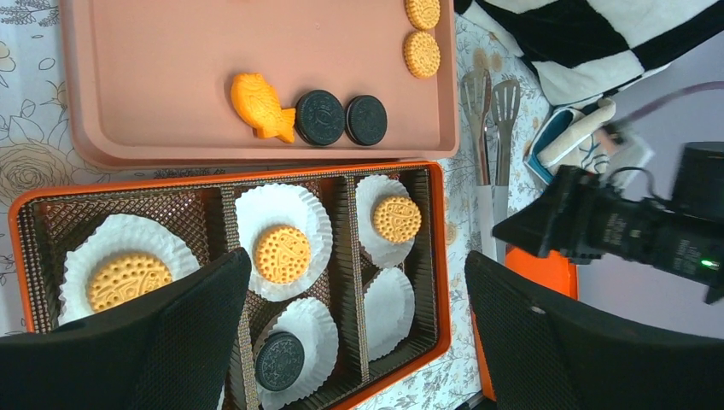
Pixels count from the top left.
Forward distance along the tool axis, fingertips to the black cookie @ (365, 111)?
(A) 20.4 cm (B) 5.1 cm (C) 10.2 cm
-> A
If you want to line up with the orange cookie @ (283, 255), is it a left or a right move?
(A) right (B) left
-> B
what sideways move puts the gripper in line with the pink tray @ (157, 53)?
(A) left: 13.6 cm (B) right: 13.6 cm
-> A
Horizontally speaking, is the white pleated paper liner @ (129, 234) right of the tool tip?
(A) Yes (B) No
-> B
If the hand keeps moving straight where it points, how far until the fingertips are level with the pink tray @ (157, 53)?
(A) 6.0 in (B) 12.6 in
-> A
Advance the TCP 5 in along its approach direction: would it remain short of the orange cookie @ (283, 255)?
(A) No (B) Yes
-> A
